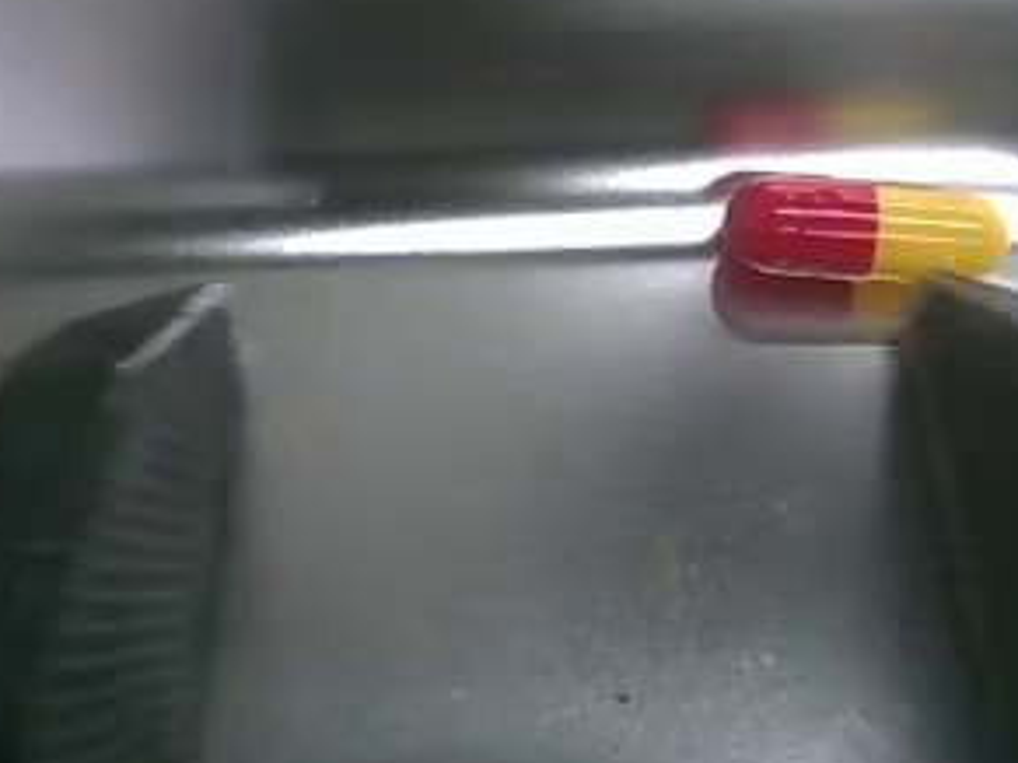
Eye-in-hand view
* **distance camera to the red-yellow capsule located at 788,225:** 106 millimetres
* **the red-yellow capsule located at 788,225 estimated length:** 21 millimetres
